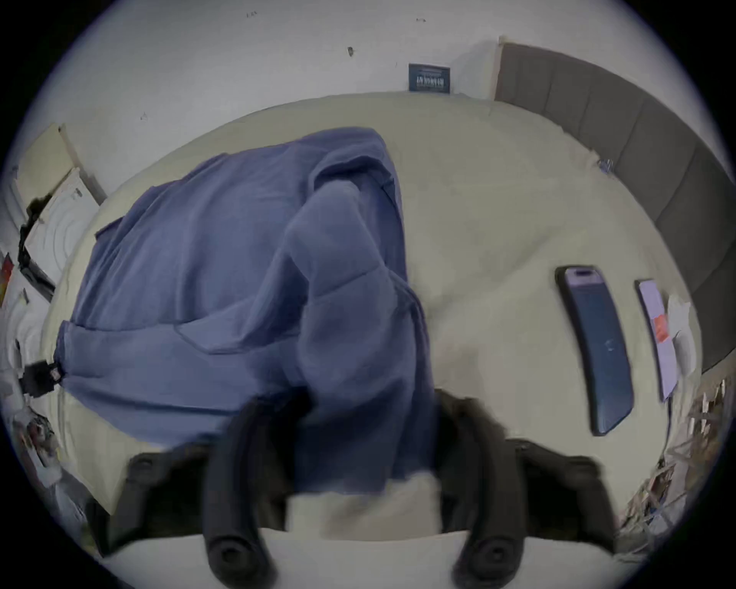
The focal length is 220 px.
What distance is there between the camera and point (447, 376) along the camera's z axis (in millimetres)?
115

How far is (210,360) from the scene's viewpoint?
124mm

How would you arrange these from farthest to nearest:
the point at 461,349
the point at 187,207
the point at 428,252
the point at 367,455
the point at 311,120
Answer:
the point at 311,120, the point at 187,207, the point at 428,252, the point at 461,349, the point at 367,455

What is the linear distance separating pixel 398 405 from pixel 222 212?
231 millimetres

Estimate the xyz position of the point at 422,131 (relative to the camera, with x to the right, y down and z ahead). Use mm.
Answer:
(84, -254, 270)

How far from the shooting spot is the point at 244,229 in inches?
6.67

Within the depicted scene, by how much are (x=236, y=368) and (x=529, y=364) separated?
0.636 feet

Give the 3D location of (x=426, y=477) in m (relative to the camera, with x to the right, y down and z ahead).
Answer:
(0.034, 0.106, 0.094)

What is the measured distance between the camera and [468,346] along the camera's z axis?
0.122m

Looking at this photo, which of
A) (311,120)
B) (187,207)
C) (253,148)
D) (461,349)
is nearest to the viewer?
(461,349)

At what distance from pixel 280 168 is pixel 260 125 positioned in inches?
15.40

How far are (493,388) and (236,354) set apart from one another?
0.540 ft

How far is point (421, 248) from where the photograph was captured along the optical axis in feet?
0.512

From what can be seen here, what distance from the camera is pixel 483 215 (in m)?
0.171

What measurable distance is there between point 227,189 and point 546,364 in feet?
1.107

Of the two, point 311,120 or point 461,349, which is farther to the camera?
point 311,120

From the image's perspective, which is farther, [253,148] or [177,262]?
[253,148]

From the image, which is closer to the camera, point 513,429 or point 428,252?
point 513,429

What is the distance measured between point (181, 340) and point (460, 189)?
28.6 centimetres

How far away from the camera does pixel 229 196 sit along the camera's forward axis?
0.619 feet

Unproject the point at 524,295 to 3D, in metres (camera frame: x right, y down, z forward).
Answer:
(0.116, 0.000, 0.136)

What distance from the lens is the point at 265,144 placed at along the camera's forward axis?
28.9 cm

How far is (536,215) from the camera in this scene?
0.171m
